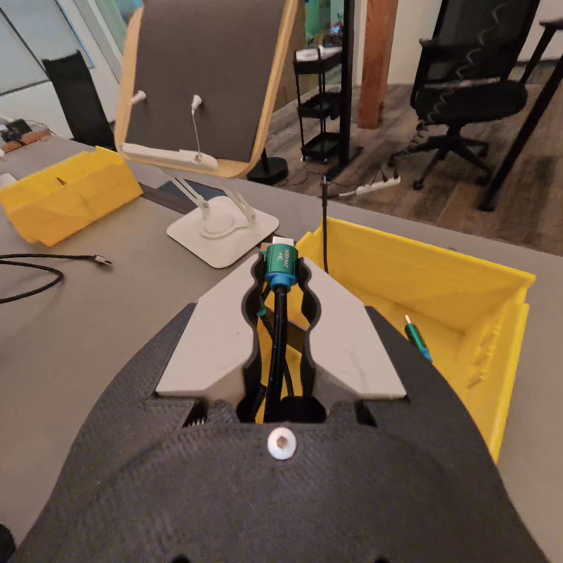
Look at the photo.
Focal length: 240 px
[INFO] camera range to the point at (34, 369) (meters): 0.36
[INFO] how much farther the point at (274, 154) is than the point at (461, 380) (meters): 2.15
[INFO] real distance the point at (494, 170) to the point at (34, 369) (meters): 2.17
[INFO] the point at (369, 18) distance from viewpoint (meters): 1.82
